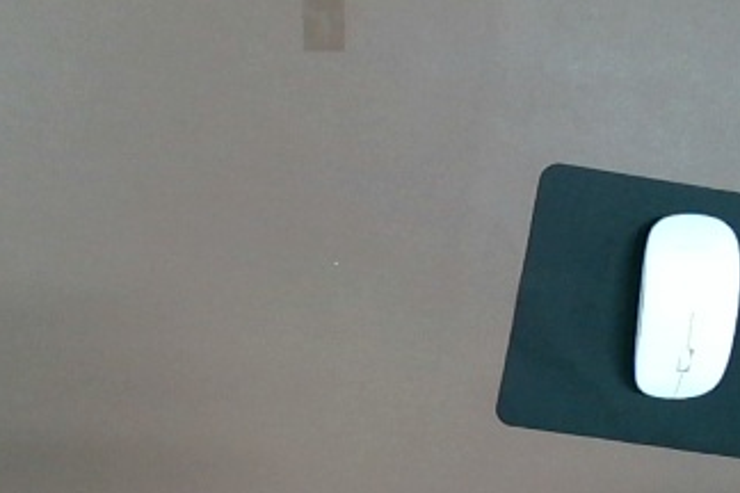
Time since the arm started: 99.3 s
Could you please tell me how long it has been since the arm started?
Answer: 99.3 seconds.
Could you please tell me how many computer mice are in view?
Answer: There is one computer mouse in view.
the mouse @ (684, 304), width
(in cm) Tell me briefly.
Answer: Around 6.1 cm across.
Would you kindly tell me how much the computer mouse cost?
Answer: I'm sorry, but I can't tell the price of the mouse from this photo.
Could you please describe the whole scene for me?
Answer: The photo shows a mostly bare, greyish-brown surface. On the right, a white computer mouse rests on a dark pad with rounded corners, which runs out of the frame. Near the top edge there is a small brownish rectangular patch.
